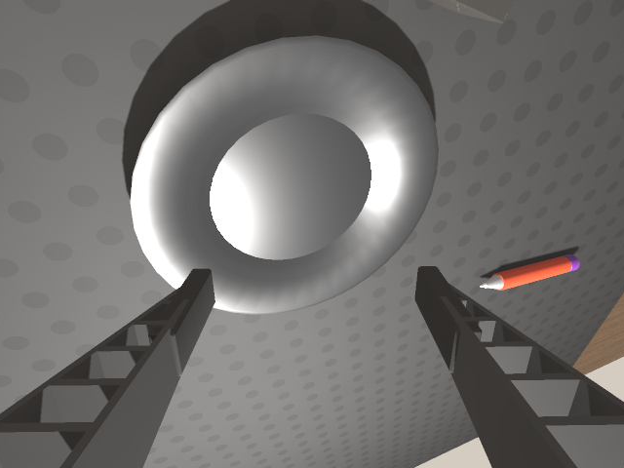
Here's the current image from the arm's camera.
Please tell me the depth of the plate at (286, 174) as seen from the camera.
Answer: 8.4 inches.
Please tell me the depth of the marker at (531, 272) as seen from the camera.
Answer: 14.4 inches.
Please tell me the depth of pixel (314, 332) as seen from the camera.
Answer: 12.9 inches.
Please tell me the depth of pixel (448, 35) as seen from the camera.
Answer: 7.8 inches.
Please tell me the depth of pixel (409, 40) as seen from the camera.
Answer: 7.6 inches.
